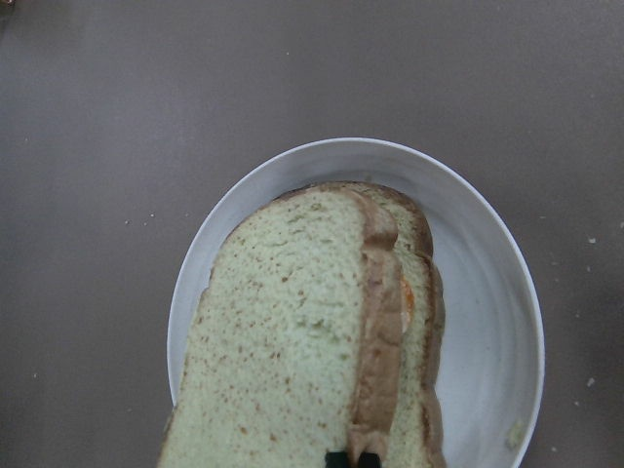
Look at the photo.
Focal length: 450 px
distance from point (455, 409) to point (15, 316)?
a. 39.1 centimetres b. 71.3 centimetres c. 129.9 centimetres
a. 39.1 centimetres
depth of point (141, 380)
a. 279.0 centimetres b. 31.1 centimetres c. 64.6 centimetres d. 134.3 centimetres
b. 31.1 centimetres
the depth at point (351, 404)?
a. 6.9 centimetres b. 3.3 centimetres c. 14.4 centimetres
c. 14.4 centimetres
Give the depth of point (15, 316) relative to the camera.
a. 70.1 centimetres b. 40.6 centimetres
b. 40.6 centimetres
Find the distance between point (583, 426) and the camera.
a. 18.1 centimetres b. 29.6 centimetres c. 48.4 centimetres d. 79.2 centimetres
a. 18.1 centimetres
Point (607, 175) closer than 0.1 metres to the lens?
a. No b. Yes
a. No
